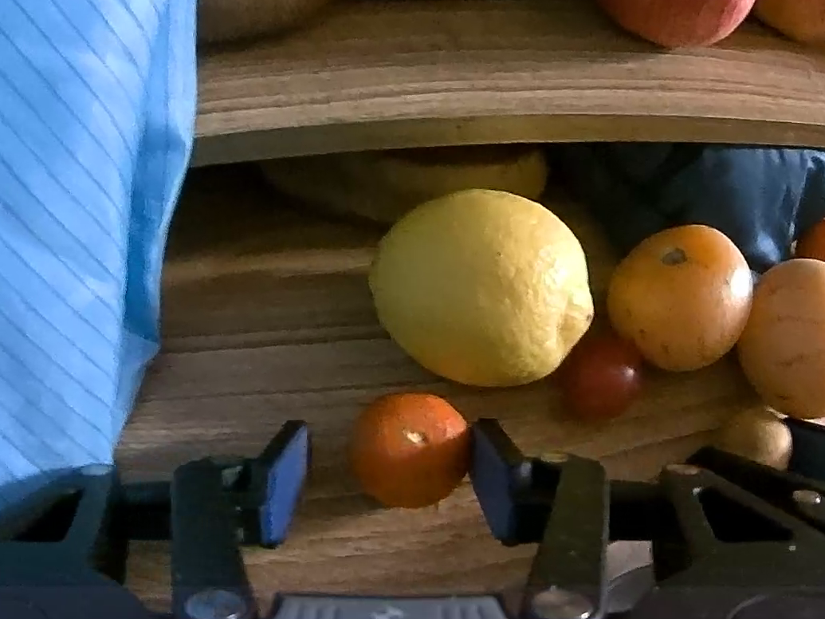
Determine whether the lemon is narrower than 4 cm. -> No.
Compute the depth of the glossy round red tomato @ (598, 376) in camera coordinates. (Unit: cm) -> The depth is 15.7 cm.
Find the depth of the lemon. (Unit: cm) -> Somewhere near 13.8 cm.
